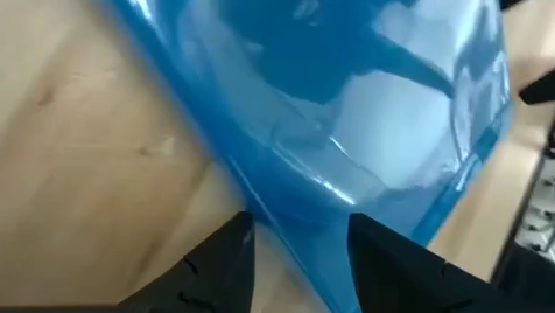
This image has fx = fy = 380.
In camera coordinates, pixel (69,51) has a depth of 0.092 m.
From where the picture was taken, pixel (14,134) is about 0.087 m away.
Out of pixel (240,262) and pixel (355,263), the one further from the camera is pixel (355,263).
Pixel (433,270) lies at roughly 0.071 m from the camera.
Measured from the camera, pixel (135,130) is 0.106 m away.
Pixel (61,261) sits 0.098 m from the camera.
